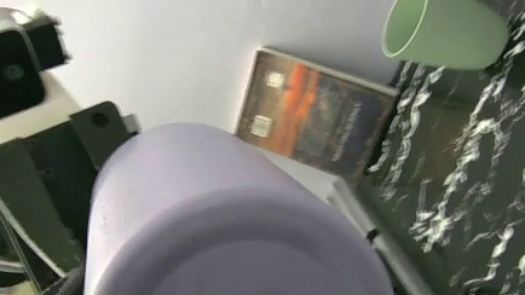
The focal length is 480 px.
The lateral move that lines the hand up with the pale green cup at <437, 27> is 21.0 cm to the right.
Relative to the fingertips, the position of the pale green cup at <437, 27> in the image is higher.
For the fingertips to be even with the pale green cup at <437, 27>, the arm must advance 34.7 cm.
